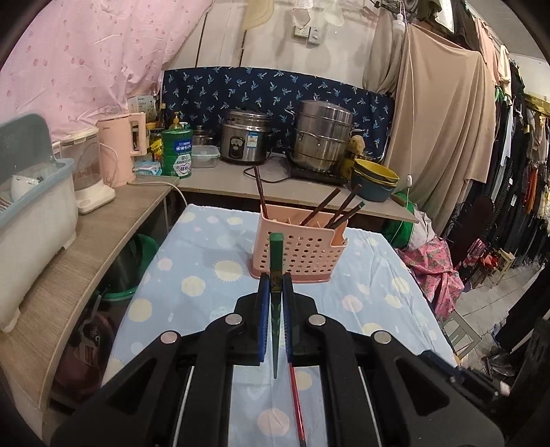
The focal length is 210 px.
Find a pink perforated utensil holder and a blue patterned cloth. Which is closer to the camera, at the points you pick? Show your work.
Pink perforated utensil holder: pixel (314, 249), depth ≈ 40.1 cm
Blue patterned cloth: pixel (203, 94), depth ≈ 102.2 cm
Comparison: 40.1 < 102.2
Closer to the camera: pink perforated utensil holder
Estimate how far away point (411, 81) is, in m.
0.843
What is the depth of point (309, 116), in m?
0.823
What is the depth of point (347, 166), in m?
1.056
